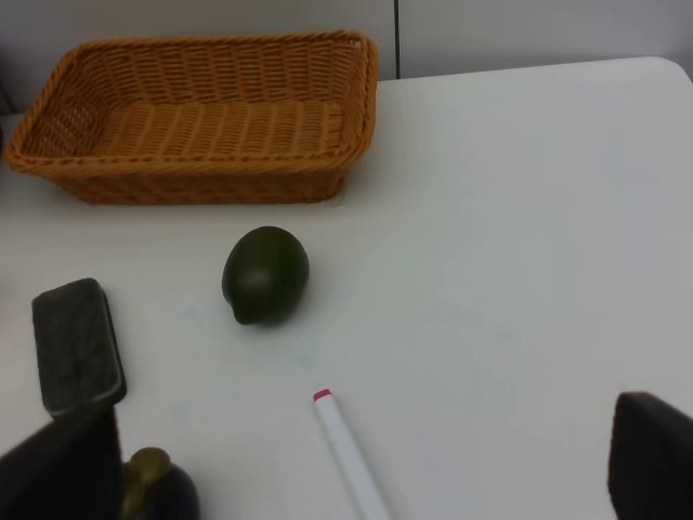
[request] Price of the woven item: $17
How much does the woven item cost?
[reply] The woven item costs $17.
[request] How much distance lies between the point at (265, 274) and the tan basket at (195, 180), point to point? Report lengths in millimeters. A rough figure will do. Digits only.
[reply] 134
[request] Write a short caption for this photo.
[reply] Several objects are spread out on a white table in front of a robot gripper.
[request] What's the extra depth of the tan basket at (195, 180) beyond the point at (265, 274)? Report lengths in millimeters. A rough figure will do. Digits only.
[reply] 89
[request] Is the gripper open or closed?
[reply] The gripper is open.
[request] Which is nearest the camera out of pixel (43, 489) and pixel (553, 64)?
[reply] pixel (43, 489)
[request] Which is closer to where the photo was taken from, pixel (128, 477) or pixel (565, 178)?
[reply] pixel (128, 477)
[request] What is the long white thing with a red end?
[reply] A marker
